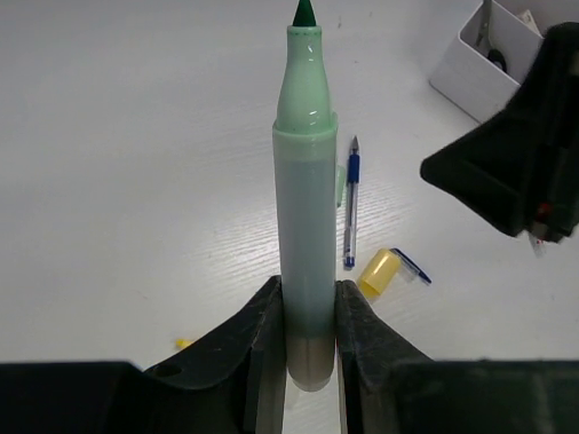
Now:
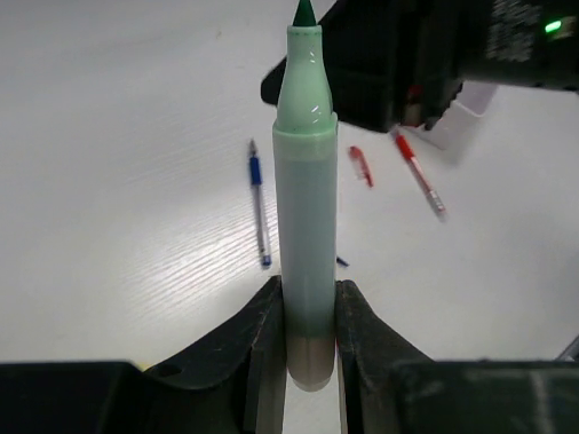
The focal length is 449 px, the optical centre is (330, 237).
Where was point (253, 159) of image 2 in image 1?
[353, 157]
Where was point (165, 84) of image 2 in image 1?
[281, 68]
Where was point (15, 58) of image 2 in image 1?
[149, 26]
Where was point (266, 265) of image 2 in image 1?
[348, 265]
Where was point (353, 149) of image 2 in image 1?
hidden
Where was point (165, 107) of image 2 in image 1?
[277, 90]
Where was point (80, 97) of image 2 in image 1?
[200, 70]
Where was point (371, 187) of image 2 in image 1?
hidden
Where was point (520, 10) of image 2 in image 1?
moved
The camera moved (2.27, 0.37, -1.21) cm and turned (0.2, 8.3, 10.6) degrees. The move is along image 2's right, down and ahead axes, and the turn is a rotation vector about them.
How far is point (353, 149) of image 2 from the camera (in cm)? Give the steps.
Match in image 1: hidden, so can't triangulate
Estimated depth: about 49.4 cm
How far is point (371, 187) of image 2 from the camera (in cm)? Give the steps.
Match in image 1: hidden, so can't triangulate
Estimated depth: about 48.3 cm
